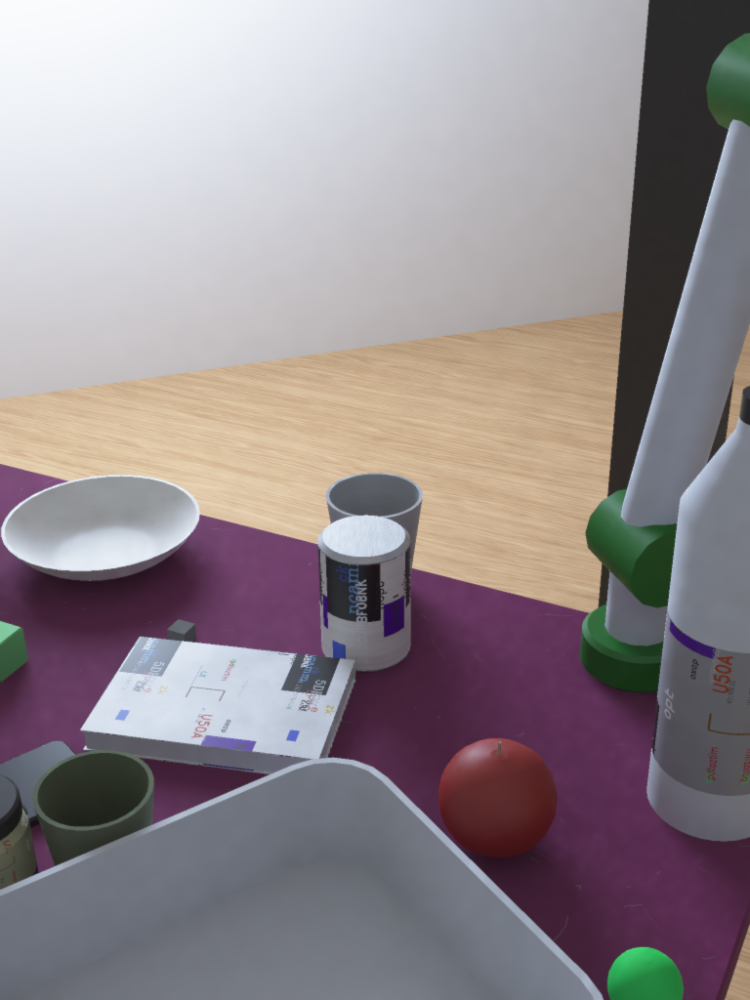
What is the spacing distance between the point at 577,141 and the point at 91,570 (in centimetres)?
326.8

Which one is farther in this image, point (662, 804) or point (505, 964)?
point (662, 804)

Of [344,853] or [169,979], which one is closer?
[169,979]

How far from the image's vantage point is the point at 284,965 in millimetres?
779

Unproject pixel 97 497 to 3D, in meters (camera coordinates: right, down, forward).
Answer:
(-0.275, -0.002, 1.272)

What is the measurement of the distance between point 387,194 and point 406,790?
319.0 cm

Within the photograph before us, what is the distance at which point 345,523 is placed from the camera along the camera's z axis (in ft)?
3.407

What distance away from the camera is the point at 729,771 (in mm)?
842

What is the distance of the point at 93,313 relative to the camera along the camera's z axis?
3.762 m

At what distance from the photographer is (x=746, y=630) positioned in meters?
0.790

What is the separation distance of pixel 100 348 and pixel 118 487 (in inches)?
103.85

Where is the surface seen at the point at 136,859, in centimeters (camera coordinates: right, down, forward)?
(-14.3, 21.6, 77.0)

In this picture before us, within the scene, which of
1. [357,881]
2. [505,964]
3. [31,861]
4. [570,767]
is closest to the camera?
[505,964]

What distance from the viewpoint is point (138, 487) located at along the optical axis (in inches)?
50.15

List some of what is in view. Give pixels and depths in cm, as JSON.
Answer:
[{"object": "bowl", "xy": [101, 526], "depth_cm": 125.4}, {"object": "book", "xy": [222, 706], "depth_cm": 97.7}]

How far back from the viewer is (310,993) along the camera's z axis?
29.92 inches

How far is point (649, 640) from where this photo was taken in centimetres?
101.1

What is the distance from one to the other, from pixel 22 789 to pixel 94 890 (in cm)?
17.6
